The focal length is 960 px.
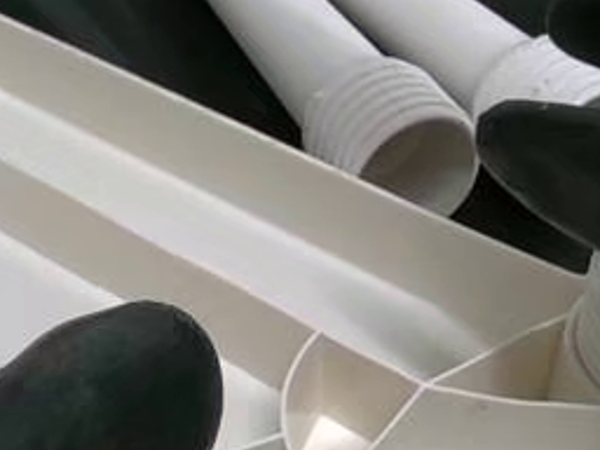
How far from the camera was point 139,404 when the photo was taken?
0.085m

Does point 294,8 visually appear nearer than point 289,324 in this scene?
No

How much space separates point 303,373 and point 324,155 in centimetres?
8.4

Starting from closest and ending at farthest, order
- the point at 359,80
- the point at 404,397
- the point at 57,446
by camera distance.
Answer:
the point at 57,446
the point at 404,397
the point at 359,80

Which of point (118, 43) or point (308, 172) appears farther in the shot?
point (118, 43)

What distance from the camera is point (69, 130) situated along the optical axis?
0.299 metres

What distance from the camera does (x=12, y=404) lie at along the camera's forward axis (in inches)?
2.92

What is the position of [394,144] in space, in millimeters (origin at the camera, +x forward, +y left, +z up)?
(273, -28, 23)

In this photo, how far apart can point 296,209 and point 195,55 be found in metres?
0.106

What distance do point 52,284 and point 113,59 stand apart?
0.357 ft

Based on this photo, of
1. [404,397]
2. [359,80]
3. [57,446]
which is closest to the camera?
[57,446]

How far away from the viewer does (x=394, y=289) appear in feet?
0.829

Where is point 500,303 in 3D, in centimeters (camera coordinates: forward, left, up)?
(23.7, -5.1, -2.0)

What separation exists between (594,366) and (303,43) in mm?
152

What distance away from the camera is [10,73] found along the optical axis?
30.7 cm

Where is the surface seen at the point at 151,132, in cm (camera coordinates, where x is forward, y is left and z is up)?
(28.1, 4.1, 2.6)

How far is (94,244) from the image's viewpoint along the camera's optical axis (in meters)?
0.258

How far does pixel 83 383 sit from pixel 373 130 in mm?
201

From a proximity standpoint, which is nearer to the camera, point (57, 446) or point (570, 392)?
point (57, 446)

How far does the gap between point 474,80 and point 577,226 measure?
12.2 centimetres

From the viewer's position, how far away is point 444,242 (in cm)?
24.0

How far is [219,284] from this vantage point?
23.6 centimetres

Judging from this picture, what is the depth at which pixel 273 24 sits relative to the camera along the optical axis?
323 millimetres
